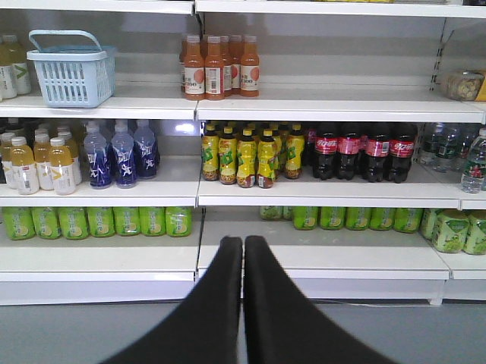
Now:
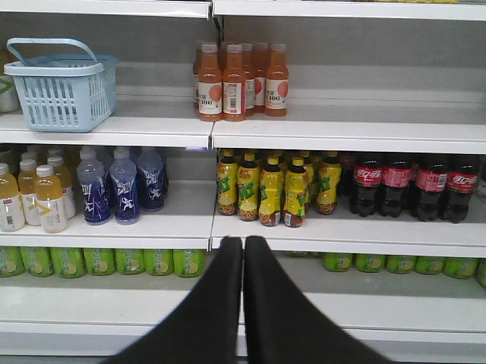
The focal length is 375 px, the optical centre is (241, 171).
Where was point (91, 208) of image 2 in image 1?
[96, 174]
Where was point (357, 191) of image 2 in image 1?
[318, 159]
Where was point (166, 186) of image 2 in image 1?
[158, 159]
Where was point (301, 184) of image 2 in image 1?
[270, 151]
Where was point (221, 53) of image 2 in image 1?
[203, 44]
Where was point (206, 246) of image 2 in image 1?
[193, 203]
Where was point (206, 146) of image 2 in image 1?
[191, 119]
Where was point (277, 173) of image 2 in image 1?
[251, 142]
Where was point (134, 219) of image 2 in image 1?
[132, 184]
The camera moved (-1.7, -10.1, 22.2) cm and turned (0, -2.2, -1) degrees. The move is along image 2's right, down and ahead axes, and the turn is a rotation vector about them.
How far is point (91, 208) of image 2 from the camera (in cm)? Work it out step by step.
Match in image 1: (96, 174)
Lens distortion: small
Corrected for the turn = (96, 174) rotated by (0, 2.2, 1) degrees = (112, 172)
Disparity in y = 172 − 208 = -36 px
Pixels from centre = 172 − 171 = 1 px
Depth = (focal length × move down − pixels from centre × move ahead) / disparity = (375 × (-10.1) − 1 × 22.2) / (-36) = (-3787.5 − 22.2) / (-36) = -3809.7 / (-36) = 105.8 cm
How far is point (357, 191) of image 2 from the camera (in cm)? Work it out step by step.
Match in image 1: (318, 159)
Lens distortion: small
Corrected for the turn = (318, 159) rotated by (0, 2.2, 1) degrees = (333, 160)
Disparity in y = 160 − 191 = -31 px
Pixels from centre = 160 − 171 = -11 px
Depth = (focal length × move down − pixels from centre × move ahead) / disparity = (375 × (-10.1) − (-11) × 22.2) / (-31) = (-3787.5 − (-244.2)) / (-31) = -3543.3 / (-31) = 114.3 cm
